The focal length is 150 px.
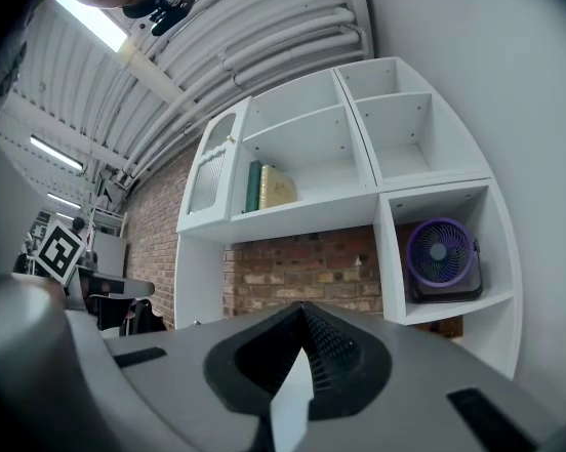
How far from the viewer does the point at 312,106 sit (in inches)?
26.67

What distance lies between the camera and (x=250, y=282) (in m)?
0.757

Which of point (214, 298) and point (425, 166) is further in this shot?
point (214, 298)

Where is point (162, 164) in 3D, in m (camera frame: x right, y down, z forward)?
(-1.893, -0.951, 2.055)

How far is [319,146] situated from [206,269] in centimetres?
72.8

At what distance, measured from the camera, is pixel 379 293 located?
19.22 inches

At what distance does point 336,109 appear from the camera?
41.8cm

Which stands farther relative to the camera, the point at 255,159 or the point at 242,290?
the point at 242,290

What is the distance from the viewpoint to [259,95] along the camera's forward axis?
65.5 centimetres

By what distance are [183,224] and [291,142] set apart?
21.04 inches

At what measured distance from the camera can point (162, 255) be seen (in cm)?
128.7

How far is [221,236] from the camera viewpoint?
646 millimetres

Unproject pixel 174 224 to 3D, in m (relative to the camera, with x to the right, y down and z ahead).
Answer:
(-0.996, -0.013, 1.301)

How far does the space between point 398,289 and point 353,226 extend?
32.1 centimetres

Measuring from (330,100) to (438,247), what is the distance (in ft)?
2.607

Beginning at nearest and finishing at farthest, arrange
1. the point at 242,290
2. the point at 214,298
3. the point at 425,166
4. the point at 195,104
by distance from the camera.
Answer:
the point at 425,166
the point at 214,298
the point at 242,290
the point at 195,104

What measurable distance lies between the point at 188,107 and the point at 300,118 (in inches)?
69.01

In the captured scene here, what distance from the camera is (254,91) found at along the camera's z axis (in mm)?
1165

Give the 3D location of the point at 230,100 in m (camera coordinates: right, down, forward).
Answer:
(-0.534, -1.193, 1.242)

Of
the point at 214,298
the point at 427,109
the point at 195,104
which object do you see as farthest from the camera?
the point at 195,104

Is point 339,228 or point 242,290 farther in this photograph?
point 242,290

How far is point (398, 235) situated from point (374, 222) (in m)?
0.131

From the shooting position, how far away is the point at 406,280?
1.049ft
